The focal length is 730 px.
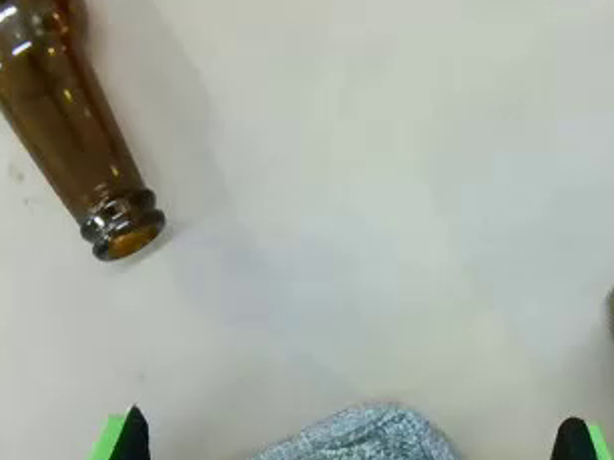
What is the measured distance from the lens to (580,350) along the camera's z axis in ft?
0.676

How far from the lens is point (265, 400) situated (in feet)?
0.675

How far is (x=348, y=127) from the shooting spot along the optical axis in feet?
0.733

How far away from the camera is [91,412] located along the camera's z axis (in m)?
0.208

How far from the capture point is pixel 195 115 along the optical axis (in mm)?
225

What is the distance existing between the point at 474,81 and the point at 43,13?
0.450 ft

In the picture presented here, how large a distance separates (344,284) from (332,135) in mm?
46

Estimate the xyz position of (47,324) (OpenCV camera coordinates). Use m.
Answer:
(-0.080, 0.029, 0.214)

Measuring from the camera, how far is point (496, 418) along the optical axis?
20.4 cm

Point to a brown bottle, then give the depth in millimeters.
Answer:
[29,41], 208 millimeters

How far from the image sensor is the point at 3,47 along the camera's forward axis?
20.6cm

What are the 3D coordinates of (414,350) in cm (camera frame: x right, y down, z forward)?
(3.1, 3.5, 20.7)

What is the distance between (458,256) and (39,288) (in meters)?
0.129

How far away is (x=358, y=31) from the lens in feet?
0.751

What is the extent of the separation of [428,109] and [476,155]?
2.1 cm
